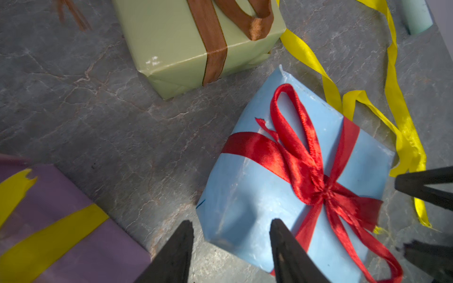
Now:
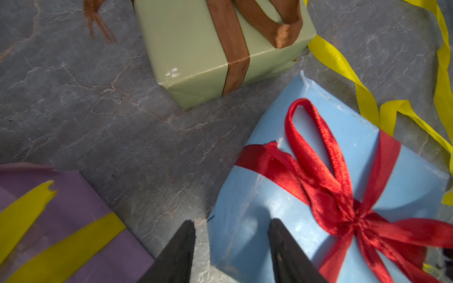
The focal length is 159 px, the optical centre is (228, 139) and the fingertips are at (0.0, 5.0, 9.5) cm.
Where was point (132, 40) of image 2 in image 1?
[105, 28]
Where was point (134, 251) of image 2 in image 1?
[119, 239]
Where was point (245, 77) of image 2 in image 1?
[224, 67]
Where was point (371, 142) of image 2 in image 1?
[337, 127]
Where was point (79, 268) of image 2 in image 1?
[65, 253]
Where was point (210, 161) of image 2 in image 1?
[192, 149]
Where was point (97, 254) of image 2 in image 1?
[81, 241]
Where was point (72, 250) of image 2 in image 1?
[57, 237]
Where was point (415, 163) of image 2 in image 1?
[370, 143]
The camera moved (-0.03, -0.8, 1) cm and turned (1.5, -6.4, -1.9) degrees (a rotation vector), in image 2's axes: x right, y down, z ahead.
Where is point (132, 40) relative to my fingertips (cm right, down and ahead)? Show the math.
In image 1: (105, 28)
Lens distortion: small
Without the rotation = (105, 28) rotated by (-1.5, 6.4, 1.9) degrees = (136, 38)
Disparity in x = 136 - 132 = 4 px, too small to triangulate
Depth ~ 17.6 cm
Right of the camera ~ -10.7 cm
Down from the camera ~ -10.3 cm
From the fingertips = (right, down, depth) - fingertips = (-10.7, -10.3, 17.6) - (0.0, 5.0, 9.5) = (-10.7, -15.3, 8.1) cm
Between the fingers? no
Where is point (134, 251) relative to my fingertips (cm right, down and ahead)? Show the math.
In image 1: (119, 239)
Lens distortion: small
Without the rotation = (119, 239) rotated by (-1.5, 6.4, 1.9) degrees = (139, 235)
Disparity in y = 235 - 251 = -16 px
Pixels from centre = 235 - 139 = 96 px
Depth = (focal length * move down - pixels from centre * move ahead) / disparity = (159 * (-0.8) - 96 * 1) / (-16) = (-127.2 - 96) / (-16) = -223.2 / (-16) = 13.9 cm
Right of the camera ~ -8.3 cm
Down from the camera ~ 9.2 cm
From the fingertips = (right, down, depth) - fingertips = (-8.3, 9.2, 13.9) - (0.0, 5.0, 9.5) = (-8.3, 4.2, 4.4) cm
Between the fingers? no
